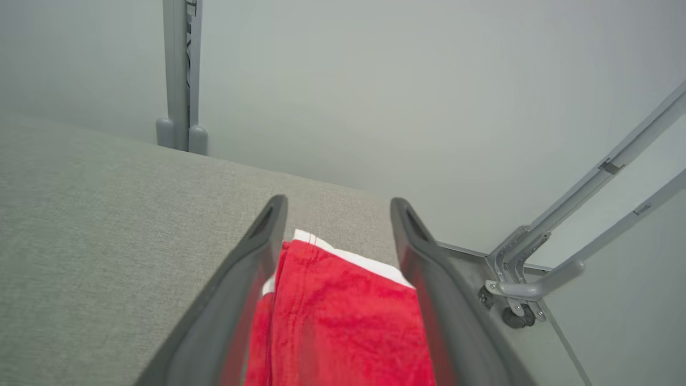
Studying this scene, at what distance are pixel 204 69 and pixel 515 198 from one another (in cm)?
87.6

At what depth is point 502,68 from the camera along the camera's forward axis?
0.542 meters

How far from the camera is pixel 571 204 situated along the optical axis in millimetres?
769

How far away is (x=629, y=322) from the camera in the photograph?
1.827 feet

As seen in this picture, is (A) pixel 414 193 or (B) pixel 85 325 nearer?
(B) pixel 85 325

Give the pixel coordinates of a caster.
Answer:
[516,320]

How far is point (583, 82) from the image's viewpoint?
56.6 centimetres

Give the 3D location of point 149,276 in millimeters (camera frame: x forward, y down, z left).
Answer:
(204, 68, 151)

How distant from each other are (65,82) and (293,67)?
472 millimetres

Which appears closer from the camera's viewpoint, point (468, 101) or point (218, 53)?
point (218, 53)

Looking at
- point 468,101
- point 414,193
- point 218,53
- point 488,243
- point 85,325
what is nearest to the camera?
point 85,325

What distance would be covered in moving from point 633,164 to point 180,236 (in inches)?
41.44

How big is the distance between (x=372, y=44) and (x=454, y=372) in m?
0.554

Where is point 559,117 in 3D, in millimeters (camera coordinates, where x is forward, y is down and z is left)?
(616, -173, -523)

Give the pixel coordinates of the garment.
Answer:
(343, 322)

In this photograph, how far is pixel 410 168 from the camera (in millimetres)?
693

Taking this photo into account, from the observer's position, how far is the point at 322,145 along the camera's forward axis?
0.641 m

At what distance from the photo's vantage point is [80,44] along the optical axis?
47.6 cm

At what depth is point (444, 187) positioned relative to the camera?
2.425 ft
